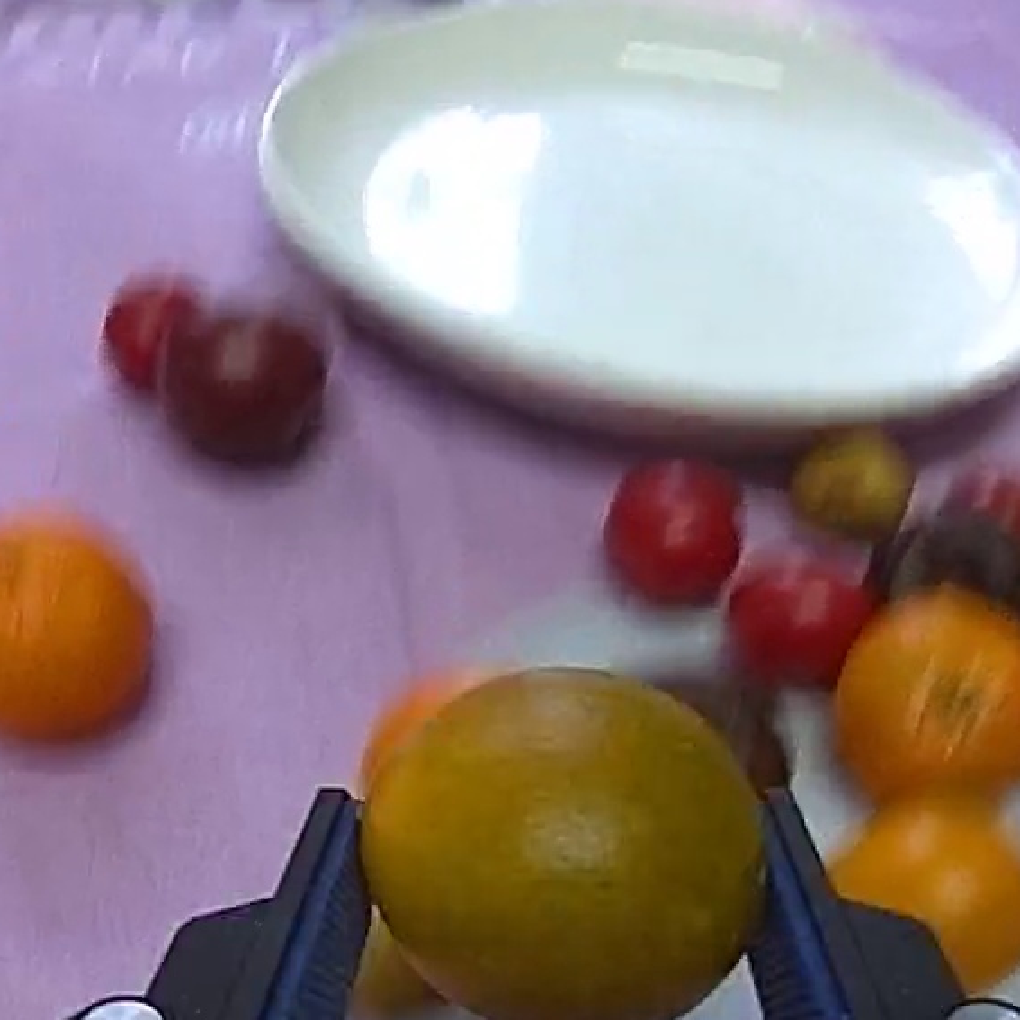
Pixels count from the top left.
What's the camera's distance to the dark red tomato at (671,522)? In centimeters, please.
Approx. 23 centimeters
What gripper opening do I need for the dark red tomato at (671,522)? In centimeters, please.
Approx. 3 centimeters
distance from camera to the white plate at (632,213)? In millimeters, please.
Approx. 345 millimeters
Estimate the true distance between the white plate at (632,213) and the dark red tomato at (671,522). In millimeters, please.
Approx. 155 millimeters
